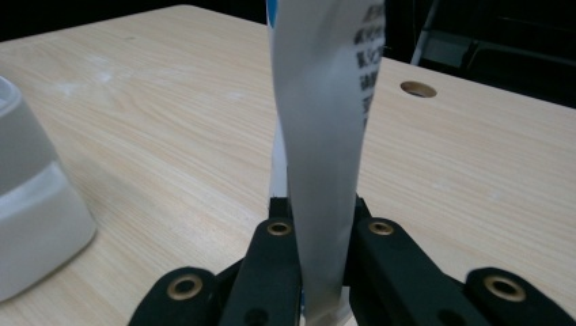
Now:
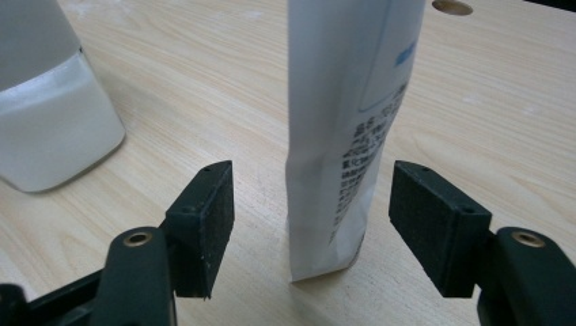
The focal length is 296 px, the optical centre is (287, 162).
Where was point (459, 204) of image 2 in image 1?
on the gripper
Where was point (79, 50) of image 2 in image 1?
[53, 160]
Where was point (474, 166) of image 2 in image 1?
[446, 260]
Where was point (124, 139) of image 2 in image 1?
[94, 235]
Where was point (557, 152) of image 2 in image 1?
[523, 243]
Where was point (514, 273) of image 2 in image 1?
on the gripper
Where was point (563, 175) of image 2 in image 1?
[530, 269]
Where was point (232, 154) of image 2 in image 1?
[205, 251]
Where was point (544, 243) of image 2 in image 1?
on the gripper
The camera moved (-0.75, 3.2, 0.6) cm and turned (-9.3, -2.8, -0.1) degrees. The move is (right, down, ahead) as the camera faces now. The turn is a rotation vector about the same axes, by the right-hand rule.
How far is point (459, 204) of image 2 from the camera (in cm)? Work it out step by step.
In image 1: it moves with the camera, so can't triangulate
Estimated depth: about 7.2 cm
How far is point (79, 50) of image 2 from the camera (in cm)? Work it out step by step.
In image 1: (53, 160)
Lens distortion: small
With the camera's turn undone = (53, 160) rotated by (9.3, 2.8, 0.1) degrees = (73, 112)
Disparity in y = 112 - 50 = 62 px
Pixels from centre = 112 - 162 = -50 px
Depth = (focal length * move down - pixels from centre * move ahead) / disparity = (296 * 3.2 - (-50) * 0.6) / 62 = (947.2 - (-30)) / 62 = 977.2 / 62 = 15.8 cm
